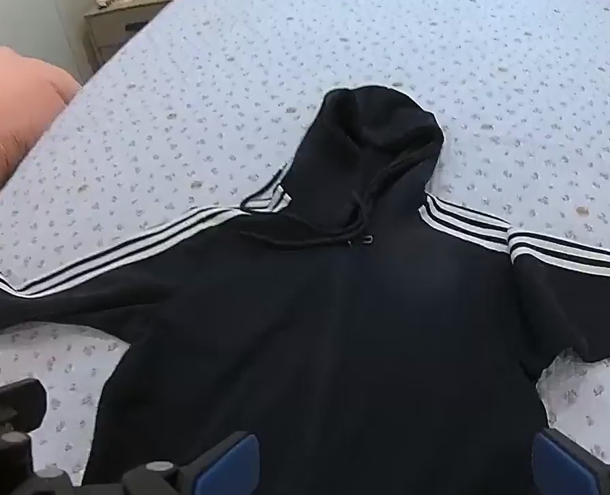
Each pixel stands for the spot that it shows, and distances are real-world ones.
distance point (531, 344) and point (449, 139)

412 mm

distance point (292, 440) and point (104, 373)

261 mm

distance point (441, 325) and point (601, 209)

344 mm

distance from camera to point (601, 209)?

675 mm

